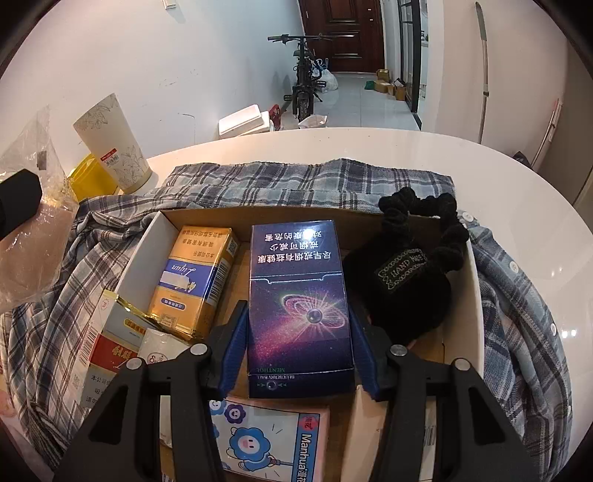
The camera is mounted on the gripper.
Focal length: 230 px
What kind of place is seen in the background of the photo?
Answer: It is an indoor home-like space with white walls, a tiled floor and a dark door.
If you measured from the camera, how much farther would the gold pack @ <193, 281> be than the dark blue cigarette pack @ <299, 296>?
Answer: Around 4.1 cm.
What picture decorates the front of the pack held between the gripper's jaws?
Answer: It shows a glowing pink and purple swirl, like a galaxy, on a dark background.
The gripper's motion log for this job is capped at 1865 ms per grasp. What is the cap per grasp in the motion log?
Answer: 1865 ms
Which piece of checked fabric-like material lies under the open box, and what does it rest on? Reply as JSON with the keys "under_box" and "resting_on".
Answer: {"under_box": "plaid shirt", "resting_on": "white table"}
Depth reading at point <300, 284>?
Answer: Around 11.2 cm.
